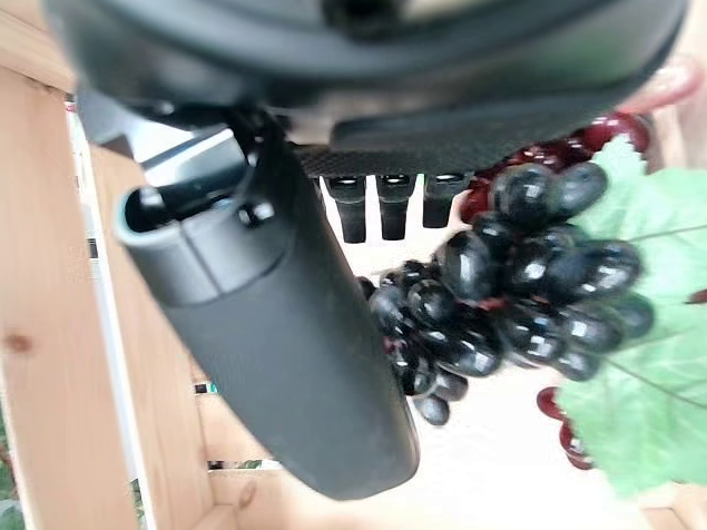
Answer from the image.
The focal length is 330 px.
**Question:** Estimate how far from the lens the spot at pixel (454, 444) is. Tell me briefly.
**Answer:** 215 mm from the camera.

**Question:** What's farther from the viewpoint: the spot at pixel (616, 475) or the spot at pixel (469, 468)? Answer in a sentence.
**Answer:** The spot at pixel (469, 468), it's more distant.

**Question:** Please report the distance between the lens and the spot at pixel (472, 200). Tell me briefly.
**Answer:** Depth: 161 mm.

**Question:** Along the viewing direction, how far away is the spot at pixel (264, 208)? Answer in a sentence.
**Answer:** I'd say 53 mm.

**Question:** Given 100 mm, is the spot at pixel (273, 320) nearer the camera than that?
**Answer:** Yes

**Question:** please estimate depth for the spot at pixel (694, 218)
Answer in a sentence.
**Answer:** The camera is 110 mm from the spot at pixel (694, 218).

